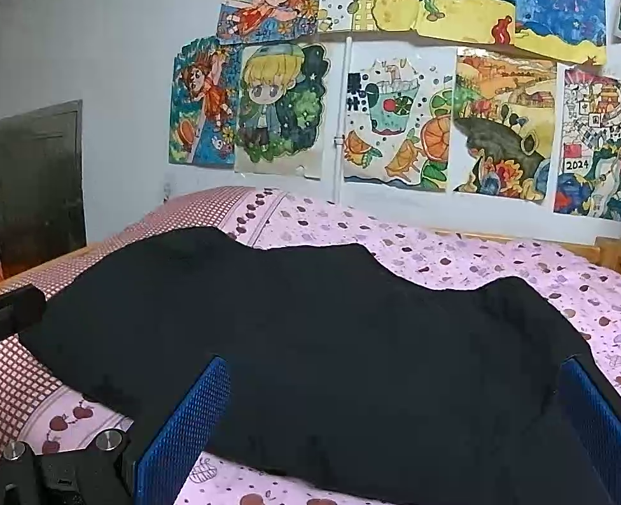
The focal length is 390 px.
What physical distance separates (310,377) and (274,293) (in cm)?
11.1

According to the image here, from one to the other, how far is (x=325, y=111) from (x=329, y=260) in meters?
0.619

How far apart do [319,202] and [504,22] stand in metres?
0.616

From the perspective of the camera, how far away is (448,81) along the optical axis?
2.691ft

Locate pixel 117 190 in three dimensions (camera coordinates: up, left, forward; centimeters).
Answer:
(20.1, 67.2, 121.8)

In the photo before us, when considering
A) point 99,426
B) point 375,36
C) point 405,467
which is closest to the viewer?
point 405,467

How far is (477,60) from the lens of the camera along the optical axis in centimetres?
78.2

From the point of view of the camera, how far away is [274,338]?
298mm

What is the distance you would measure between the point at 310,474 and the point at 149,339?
0.521 feet

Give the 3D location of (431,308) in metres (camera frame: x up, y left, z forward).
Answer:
(-0.058, -0.122, 0.385)

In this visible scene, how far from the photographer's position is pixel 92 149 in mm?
1214

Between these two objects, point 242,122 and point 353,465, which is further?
point 242,122

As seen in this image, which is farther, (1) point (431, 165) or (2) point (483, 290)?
(1) point (431, 165)

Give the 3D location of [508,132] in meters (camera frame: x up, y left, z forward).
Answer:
(0.287, -0.458, 0.808)

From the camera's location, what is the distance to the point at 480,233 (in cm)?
89.4

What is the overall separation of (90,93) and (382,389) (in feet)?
4.590

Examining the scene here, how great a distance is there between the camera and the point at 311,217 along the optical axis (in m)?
0.760

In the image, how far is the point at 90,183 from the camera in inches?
49.48

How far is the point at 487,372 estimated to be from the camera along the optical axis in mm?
291

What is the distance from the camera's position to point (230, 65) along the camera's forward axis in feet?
3.192

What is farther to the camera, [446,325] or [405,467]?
[446,325]

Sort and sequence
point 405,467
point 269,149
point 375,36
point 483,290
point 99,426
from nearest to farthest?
point 405,467 → point 99,426 → point 483,290 → point 375,36 → point 269,149

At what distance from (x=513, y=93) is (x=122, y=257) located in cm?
86.3
